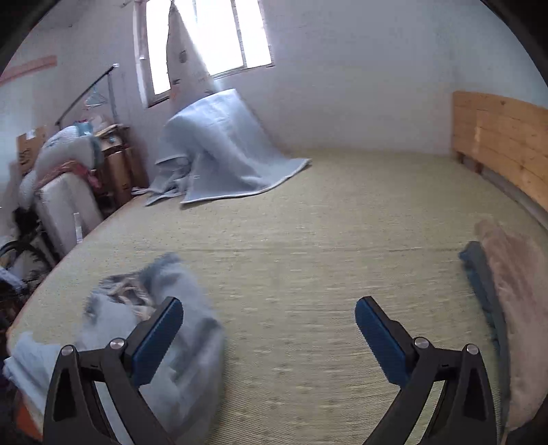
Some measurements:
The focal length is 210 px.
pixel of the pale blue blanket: (219, 150)
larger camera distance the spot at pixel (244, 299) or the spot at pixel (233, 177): The spot at pixel (233, 177).
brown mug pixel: Not in view.
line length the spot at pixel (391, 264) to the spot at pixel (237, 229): 378 mm.
